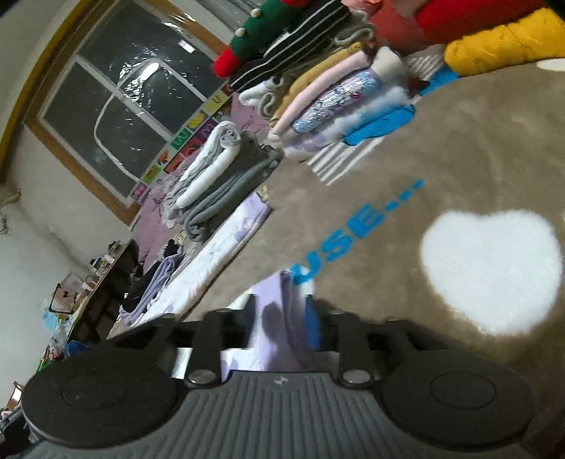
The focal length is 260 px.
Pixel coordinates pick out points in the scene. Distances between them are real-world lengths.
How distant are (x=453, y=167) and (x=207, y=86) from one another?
71.49 inches

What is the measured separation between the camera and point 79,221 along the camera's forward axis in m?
1.787

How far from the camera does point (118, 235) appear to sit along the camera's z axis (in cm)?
189.2

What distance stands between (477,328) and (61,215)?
2.642 m

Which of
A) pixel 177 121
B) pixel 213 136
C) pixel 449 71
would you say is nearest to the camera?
pixel 449 71

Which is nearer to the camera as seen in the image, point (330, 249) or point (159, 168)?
point (330, 249)

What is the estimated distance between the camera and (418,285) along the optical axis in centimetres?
11.4

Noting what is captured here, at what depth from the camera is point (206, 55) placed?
57.37 inches

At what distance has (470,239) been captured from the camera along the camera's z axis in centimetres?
10.4

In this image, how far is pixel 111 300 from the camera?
200.0cm

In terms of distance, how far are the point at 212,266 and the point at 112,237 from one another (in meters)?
2.055

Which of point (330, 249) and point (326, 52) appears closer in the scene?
point (330, 249)

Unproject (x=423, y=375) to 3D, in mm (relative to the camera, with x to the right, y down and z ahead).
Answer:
(35, 34, 52)

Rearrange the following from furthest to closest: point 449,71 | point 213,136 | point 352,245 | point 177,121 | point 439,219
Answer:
point 177,121, point 213,136, point 449,71, point 352,245, point 439,219

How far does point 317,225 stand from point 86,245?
2.427 m

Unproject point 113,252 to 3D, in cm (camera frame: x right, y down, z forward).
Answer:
(-130.2, 11.0, 174.7)

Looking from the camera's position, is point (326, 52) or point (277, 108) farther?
point (277, 108)

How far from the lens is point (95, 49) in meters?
1.240

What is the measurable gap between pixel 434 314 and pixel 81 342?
175.3 cm

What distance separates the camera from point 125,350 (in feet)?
0.197

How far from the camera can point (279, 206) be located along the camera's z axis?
1.086 ft

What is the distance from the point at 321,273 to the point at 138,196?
1943 millimetres

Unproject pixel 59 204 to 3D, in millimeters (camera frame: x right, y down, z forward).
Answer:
(-1953, -297, 1694)
